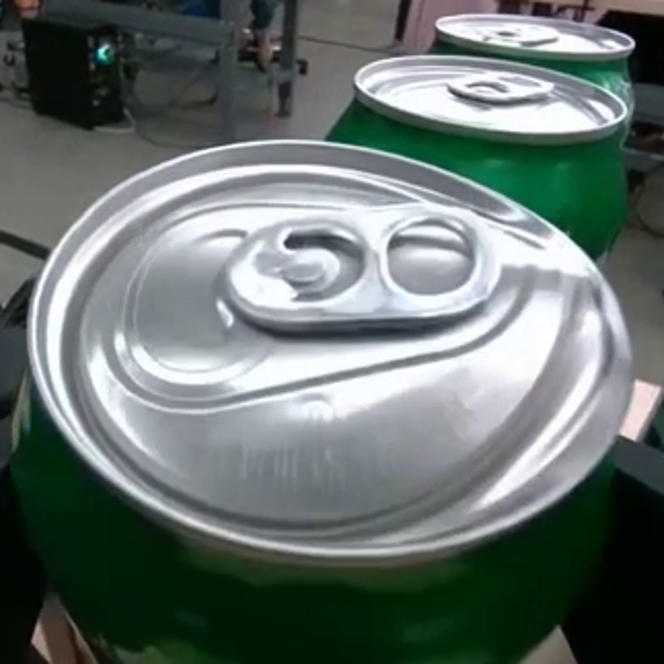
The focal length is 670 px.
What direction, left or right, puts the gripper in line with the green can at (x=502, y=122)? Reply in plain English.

For alignment with the green can at (x=502, y=122), the direction of travel is right.

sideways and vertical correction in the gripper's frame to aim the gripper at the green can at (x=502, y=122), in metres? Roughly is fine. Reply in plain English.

In gripper coordinates, pointing the fingers straight at the green can at (x=502, y=122) calls for a shift of 0.04 metres right and 0.05 metres up.

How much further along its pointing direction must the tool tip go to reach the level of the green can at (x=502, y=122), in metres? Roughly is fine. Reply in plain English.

Depth-wise, along the approach, the green can at (x=502, y=122) lies in front of the fingers by 0.03 metres.

